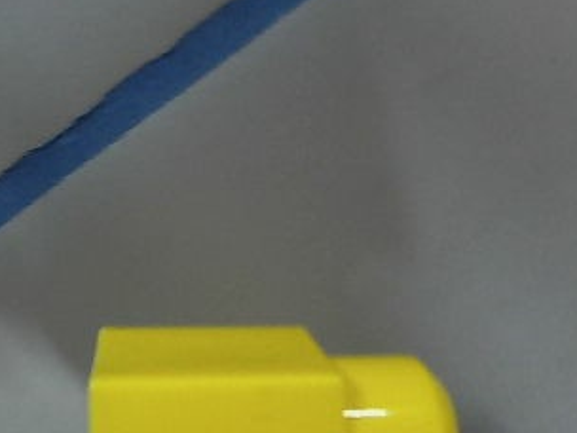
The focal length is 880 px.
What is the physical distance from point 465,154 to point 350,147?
0.03 meters

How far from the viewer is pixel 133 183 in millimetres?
196

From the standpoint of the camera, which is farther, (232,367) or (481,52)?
(481,52)

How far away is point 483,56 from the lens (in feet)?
0.66

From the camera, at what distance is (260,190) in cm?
19.9

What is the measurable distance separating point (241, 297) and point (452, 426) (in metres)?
0.07

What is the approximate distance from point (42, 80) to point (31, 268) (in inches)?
1.68

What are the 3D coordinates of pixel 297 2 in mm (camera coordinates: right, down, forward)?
(2, -47, 194)

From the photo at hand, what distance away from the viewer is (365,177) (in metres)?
0.20

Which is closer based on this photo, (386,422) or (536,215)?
(386,422)

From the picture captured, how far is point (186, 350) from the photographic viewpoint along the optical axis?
0.14 metres

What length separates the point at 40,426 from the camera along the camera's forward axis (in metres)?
0.20

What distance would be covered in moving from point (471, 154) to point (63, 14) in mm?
96

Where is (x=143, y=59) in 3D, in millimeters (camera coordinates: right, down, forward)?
(-32, -35, 193)

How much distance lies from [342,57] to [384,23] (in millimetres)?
12

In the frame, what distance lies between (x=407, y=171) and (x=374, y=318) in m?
0.03

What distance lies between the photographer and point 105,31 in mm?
191

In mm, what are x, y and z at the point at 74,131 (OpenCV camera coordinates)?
(-48, -19, 193)

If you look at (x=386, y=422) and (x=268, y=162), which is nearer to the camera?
(x=386, y=422)

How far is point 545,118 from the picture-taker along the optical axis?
203 mm

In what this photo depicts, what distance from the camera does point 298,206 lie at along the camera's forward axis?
0.656 feet
